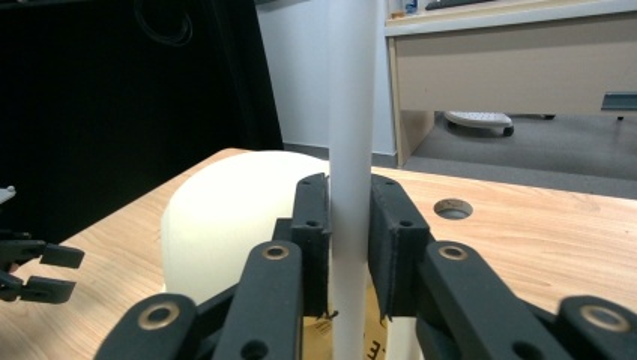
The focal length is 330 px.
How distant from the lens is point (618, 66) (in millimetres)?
1072

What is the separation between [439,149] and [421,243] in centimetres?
187.7

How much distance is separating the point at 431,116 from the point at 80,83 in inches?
70.83

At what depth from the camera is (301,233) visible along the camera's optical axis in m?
0.076

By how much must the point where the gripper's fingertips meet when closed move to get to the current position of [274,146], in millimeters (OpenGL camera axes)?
(-250, 191, -1694)

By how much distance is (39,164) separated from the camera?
1.185 m

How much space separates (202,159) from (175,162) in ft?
0.524

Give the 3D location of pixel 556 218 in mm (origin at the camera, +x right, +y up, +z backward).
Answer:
(286, -46, -388)

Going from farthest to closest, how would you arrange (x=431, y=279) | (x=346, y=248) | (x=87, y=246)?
(x=87, y=246)
(x=346, y=248)
(x=431, y=279)

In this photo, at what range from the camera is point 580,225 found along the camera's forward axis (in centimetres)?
37.2

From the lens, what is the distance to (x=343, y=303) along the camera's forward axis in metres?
0.105

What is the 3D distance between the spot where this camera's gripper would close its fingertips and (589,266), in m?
0.345

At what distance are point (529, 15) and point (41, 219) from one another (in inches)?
75.36

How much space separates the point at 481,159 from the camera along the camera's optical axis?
5.394 feet

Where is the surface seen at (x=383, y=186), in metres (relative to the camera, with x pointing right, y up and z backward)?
(0.019, -0.002, -0.097)

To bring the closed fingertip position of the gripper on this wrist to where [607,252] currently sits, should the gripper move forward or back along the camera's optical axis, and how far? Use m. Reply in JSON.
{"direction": "forward", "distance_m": 0.220}

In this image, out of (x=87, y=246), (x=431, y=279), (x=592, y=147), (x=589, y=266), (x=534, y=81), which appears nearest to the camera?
(x=431, y=279)

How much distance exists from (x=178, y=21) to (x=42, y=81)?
0.630 meters

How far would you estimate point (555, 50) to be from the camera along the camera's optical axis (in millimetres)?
1141

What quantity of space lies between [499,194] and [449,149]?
1.445 meters

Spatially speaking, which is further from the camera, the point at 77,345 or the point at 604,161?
the point at 604,161

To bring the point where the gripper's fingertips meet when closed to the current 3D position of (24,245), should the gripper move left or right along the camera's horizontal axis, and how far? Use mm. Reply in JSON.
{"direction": "left", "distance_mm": 338}

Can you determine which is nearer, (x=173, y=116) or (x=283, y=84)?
(x=173, y=116)

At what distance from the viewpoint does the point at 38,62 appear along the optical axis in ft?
3.716

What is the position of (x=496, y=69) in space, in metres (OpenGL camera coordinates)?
(0.703, 0.434, -1.278)

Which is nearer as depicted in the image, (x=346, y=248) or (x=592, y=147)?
(x=346, y=248)

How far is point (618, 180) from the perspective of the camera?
1.317m
